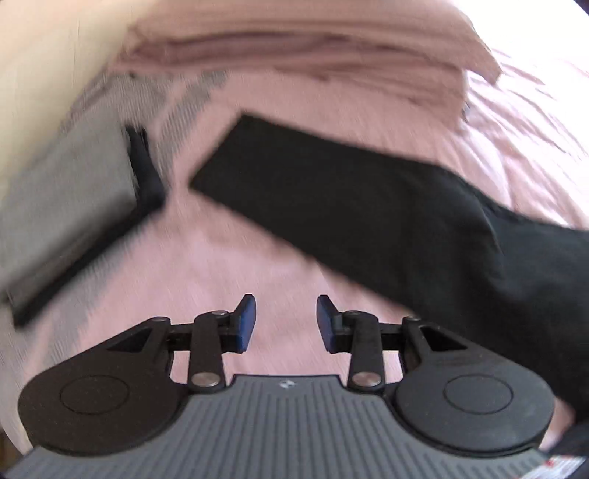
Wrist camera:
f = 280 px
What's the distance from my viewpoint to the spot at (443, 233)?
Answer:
Approx. 25.8cm
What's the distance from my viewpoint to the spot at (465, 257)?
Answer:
Approx. 24.5cm
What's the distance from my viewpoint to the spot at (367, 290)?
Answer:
Approx. 26.2cm
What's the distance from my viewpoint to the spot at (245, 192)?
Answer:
Approx. 31.1cm
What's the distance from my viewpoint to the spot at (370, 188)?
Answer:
Approx. 29.3cm
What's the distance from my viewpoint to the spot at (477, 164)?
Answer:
Approx. 31.0cm
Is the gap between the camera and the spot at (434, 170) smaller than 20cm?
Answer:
No
